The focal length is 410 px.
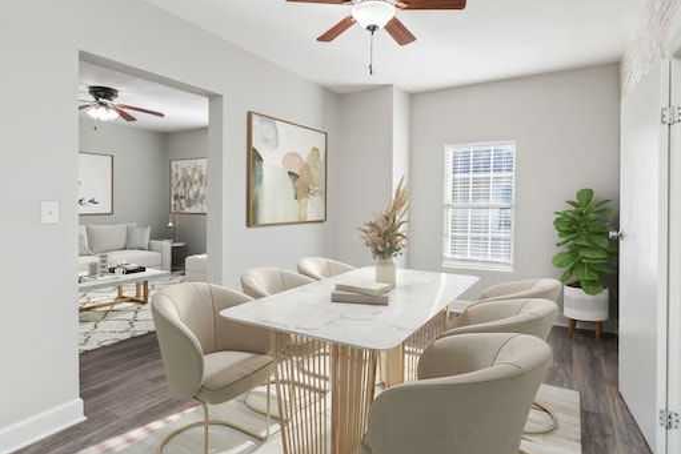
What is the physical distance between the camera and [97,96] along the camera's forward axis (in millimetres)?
4828

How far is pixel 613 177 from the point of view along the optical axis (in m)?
4.05

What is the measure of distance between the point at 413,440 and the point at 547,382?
2232 mm

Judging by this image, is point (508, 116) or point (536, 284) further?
point (508, 116)

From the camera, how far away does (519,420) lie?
1.22 metres

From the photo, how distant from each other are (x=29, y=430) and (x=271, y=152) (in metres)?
2.66

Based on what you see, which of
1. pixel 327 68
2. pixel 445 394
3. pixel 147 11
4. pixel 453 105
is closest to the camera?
pixel 445 394

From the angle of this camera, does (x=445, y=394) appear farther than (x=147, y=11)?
No

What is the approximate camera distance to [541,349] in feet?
4.20

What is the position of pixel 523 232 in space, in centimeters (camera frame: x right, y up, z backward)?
(202, -6, -454)

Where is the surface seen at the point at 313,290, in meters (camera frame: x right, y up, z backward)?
(-0.15, -0.36, -2.32)

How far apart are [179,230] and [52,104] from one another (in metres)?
5.93

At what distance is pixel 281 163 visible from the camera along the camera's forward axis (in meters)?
4.04

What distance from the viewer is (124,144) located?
729cm

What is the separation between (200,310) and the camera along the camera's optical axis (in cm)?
218

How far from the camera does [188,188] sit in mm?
7742

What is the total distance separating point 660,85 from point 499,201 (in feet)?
8.95

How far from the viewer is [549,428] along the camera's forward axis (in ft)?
7.63

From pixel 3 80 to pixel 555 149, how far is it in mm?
4570

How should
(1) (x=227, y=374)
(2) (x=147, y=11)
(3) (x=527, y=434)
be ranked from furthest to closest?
(2) (x=147, y=11) → (3) (x=527, y=434) → (1) (x=227, y=374)

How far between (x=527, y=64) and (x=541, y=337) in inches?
123

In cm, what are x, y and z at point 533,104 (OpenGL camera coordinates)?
(208, 132, -439)

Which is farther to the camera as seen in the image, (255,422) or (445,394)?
(255,422)
